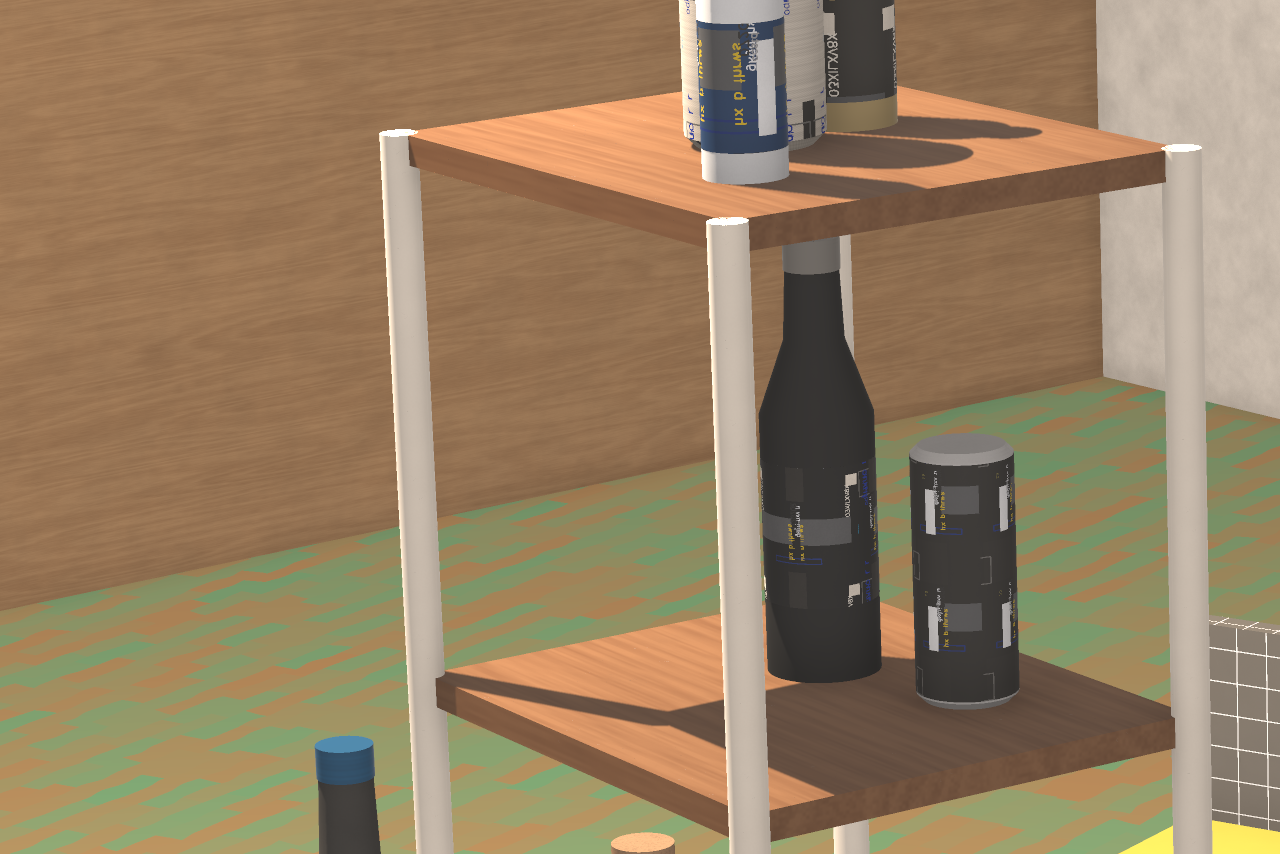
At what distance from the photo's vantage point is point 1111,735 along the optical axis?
2.683 meters

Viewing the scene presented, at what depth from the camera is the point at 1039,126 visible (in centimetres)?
271.2

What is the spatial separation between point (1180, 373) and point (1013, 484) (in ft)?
0.375

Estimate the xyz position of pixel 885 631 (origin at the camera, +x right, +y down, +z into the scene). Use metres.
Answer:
(0.132, 0.110, 2.880)

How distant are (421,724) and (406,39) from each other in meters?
4.037

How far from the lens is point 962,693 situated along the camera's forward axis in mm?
2725

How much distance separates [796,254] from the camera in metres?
2.753

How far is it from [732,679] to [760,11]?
321 millimetres

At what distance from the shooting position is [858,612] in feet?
9.138

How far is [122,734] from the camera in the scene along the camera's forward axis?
238.48 inches

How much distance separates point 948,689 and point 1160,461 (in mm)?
4411

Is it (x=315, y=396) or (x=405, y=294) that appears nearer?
(x=405, y=294)

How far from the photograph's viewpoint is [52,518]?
6620 millimetres

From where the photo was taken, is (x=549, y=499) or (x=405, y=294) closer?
(x=405, y=294)

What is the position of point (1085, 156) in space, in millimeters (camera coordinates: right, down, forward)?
(218, -133, 2628)

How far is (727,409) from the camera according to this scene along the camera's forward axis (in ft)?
8.258

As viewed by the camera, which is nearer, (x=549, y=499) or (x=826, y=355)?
(x=826, y=355)
